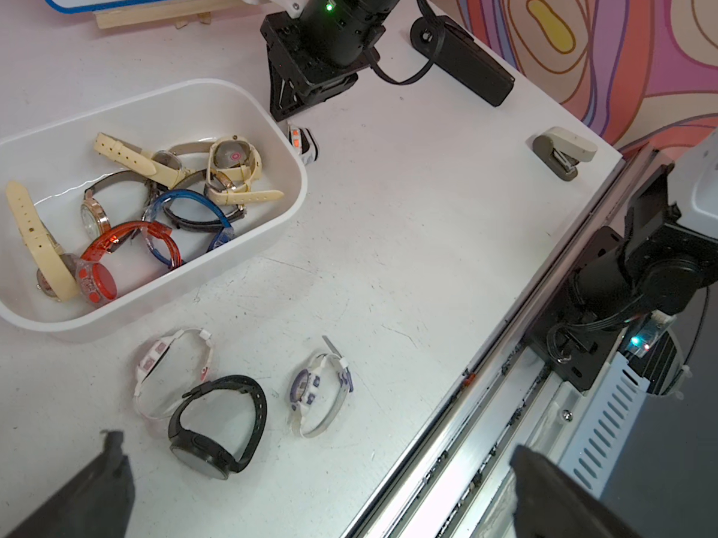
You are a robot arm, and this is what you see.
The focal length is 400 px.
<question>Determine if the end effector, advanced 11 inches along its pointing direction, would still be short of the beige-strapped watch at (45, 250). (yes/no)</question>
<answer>no</answer>
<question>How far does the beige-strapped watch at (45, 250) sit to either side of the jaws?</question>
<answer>left: 8 inches</answer>
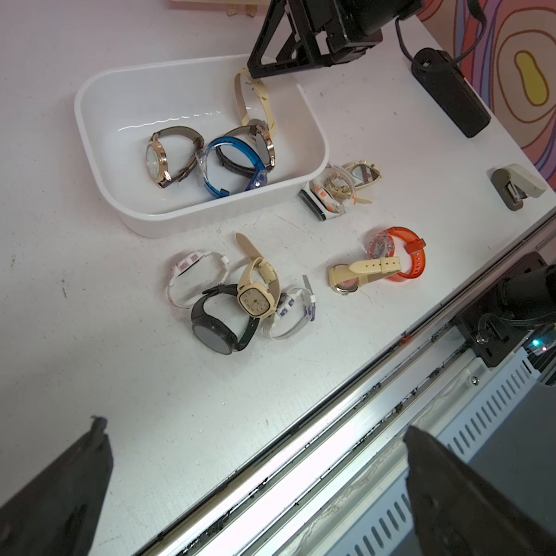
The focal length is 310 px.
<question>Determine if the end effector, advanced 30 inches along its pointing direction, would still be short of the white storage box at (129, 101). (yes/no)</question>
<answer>no</answer>
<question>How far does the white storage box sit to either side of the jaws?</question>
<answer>left: 5 inches</answer>
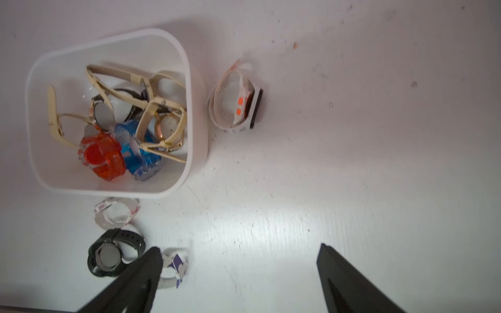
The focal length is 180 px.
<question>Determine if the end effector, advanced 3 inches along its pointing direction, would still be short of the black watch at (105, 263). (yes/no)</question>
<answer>yes</answer>
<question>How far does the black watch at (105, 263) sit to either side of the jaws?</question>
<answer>left: 8 inches</answer>
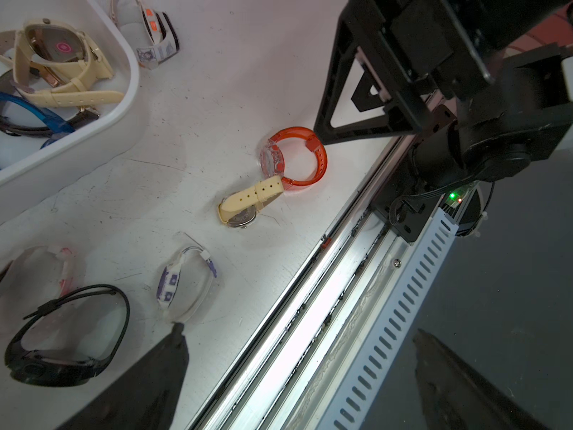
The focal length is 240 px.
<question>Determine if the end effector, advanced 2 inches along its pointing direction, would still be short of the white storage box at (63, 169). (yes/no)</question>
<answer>yes</answer>
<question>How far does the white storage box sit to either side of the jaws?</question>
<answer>left: 7 inches</answer>
